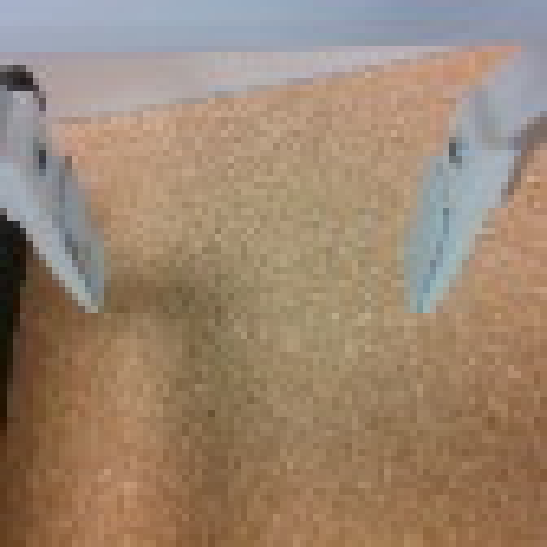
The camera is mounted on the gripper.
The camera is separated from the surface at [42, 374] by 36.2 centimetres.
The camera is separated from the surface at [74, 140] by 46.1 centimetres.
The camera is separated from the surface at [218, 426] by 33.1 centimetres.
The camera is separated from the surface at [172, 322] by 36.9 centimetres.
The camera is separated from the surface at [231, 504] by 30.9 centimetres.
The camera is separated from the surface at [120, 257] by 40.0 centimetres.
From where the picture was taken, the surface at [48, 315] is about 38.3 centimetres away.
